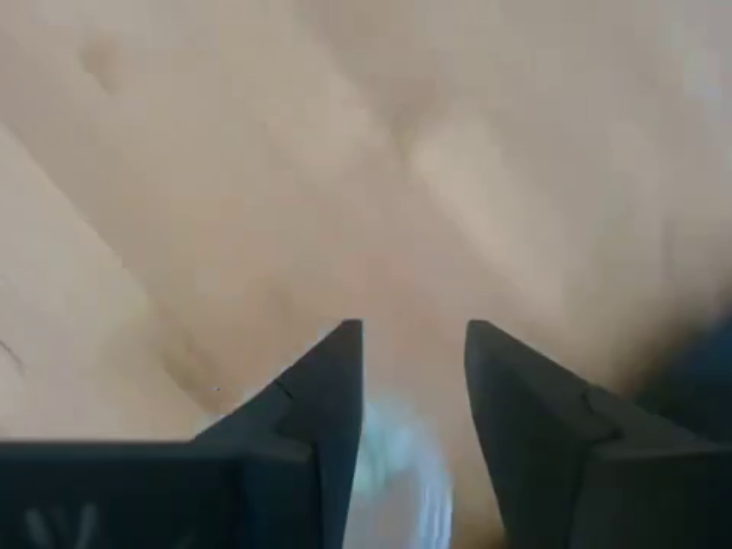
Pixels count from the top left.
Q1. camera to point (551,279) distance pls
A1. Roughly 25.3 cm from the viewpoint.

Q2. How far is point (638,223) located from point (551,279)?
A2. Approximately 5.7 cm.

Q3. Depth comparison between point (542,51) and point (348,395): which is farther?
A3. My answer is point (542,51).

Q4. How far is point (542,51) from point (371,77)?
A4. Straight line: 9.0 cm.

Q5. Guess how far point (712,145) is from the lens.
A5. Somewhere near 26.3 cm.

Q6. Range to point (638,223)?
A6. The camera is 25.8 cm from point (638,223).

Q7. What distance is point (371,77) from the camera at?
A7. Roughly 24.2 cm from the viewpoint.

